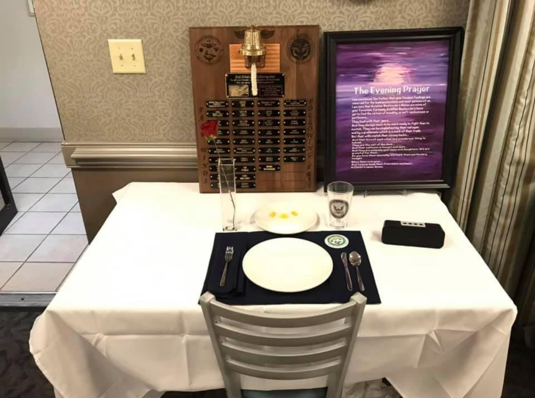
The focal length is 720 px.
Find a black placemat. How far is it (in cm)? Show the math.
Position in the image: (265, 296)
Edges: (207, 270), (373, 273)
Size in pixels = √((373 − 207)² + (273 − 270)²) = 166 px
True size ≈ 47.0 cm
Distance = focal length × true size ÷ size in pixels = 720 × 47.0 ÷ 166 = 203.9 cm
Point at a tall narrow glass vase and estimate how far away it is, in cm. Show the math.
Position in the image: (227, 192)
Edges: (226, 158), (229, 230)
Size in pixels = √((229 − 226)² + (230 − 158)²) = 72 px
True size ≈ 23.3 cm
Distance = focal length × true size ÷ size in pixels = 720 × 23.3 ÷ 72 = 233.0 cm
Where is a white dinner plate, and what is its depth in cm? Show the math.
Position in the image: (287, 264)
Edges: (242, 263), (332, 265)
Size in pixels = √((332 − 242)² + (265 − 263)²) = 90 px
True size ≈ 26.4 cm
Distance = focal length × true size ÷ size in pixels = 720 × 26.4 ÷ 90 = 211.2 cm
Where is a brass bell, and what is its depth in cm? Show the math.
Position in the image: (253, 47)
Edges: (250, 25), (258, 66)
Size in pixels = √((258 − 250)² + (66 − 25)²) = 42 px
True size ≈ 13.2 cm
Distance = focal length × true size ÷ size in pixels = 720 × 13.2 ÷ 42 = 226.3 cm
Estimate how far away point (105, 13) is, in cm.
238.4
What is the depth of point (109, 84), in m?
2.496
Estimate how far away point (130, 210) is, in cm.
240.2
